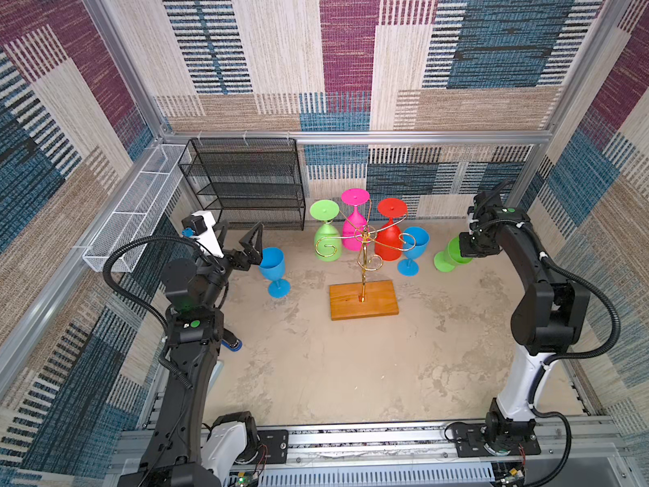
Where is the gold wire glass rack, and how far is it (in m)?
(366, 263), 0.794 m
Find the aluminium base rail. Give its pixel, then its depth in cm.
(375, 457), 74.0 cm
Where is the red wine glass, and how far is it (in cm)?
(388, 240), 84.0 cm
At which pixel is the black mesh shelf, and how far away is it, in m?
(238, 180), 1.105 m
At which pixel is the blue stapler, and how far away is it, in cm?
(230, 340), 87.5 cm
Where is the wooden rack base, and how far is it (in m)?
(357, 299), 0.989 m
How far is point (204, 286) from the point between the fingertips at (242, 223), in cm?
18.5
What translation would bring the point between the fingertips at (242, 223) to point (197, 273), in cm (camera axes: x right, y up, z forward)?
-2.0, -10.0, -16.6
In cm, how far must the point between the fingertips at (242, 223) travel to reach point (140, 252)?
25.3
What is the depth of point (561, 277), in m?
0.517
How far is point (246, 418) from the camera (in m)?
0.667
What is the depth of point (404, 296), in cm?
101.7
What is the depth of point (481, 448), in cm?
73.7
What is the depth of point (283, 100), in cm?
88.2
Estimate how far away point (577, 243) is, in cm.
87.5
